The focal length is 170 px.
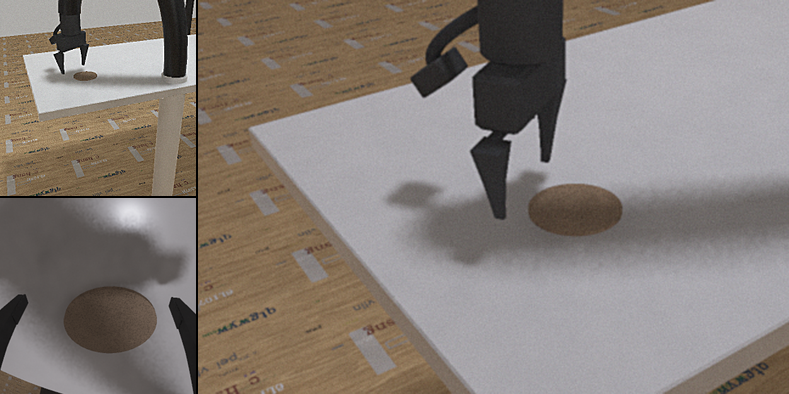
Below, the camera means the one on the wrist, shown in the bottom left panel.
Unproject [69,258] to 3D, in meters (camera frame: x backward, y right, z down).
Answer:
(-0.124, -0.021, -0.028)

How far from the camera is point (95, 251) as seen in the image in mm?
120

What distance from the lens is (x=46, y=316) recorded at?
162 millimetres

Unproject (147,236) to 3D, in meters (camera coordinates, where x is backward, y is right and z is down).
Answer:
(-0.111, 0.034, -0.041)

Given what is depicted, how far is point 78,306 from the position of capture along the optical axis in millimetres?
147

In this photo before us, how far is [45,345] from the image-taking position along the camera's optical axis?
19.2 centimetres

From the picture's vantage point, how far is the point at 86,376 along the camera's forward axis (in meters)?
0.238

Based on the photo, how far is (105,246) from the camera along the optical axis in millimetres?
118

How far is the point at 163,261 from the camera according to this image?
0.122 m

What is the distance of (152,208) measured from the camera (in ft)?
0.324

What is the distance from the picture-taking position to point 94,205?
0.100 metres

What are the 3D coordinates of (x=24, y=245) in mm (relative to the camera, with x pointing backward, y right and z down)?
(-119, -56, -37)
